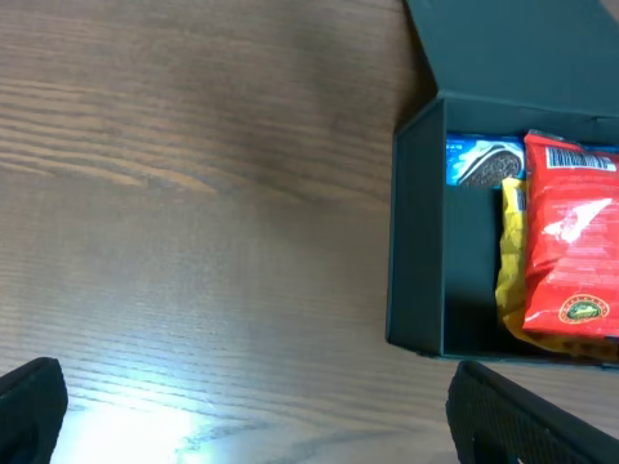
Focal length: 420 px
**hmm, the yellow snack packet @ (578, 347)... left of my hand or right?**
right

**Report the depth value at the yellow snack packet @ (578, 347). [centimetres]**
around 31.6 centimeters

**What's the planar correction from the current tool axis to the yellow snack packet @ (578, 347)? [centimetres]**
24.9 centimeters right, 14.5 centimeters down

